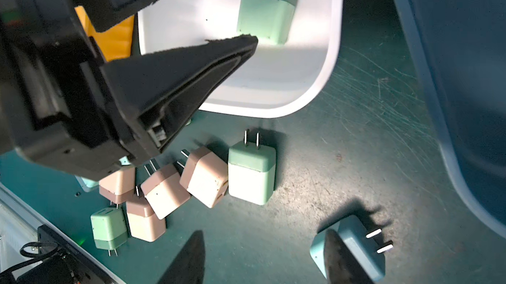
Distance from the fingertips to the blue plug at pixel 359,243: 0.128 m.
